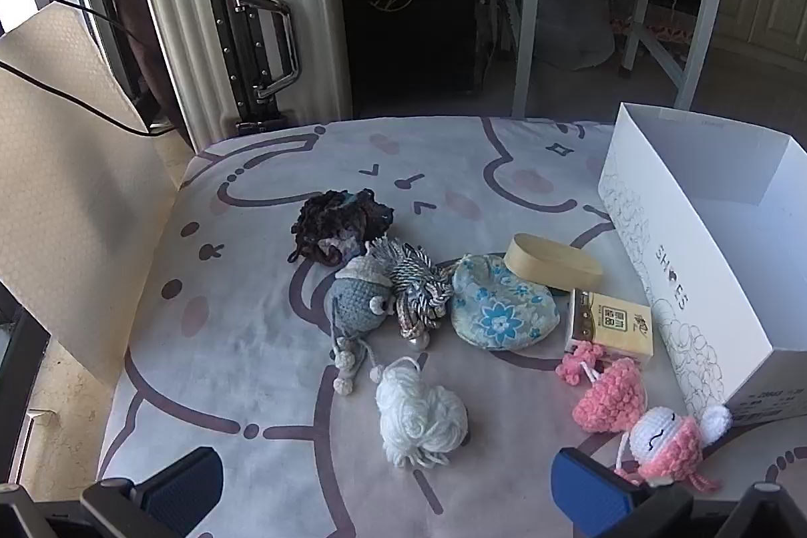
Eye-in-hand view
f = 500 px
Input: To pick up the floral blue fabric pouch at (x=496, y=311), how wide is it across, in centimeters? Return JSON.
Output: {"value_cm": 8.5}
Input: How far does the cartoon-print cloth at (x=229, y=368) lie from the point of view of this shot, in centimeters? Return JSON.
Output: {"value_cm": 40.3}
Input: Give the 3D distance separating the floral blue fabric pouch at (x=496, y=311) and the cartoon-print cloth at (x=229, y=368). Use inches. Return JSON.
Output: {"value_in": 8.8}
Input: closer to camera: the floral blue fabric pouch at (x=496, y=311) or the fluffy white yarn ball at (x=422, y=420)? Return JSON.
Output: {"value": "fluffy white yarn ball"}
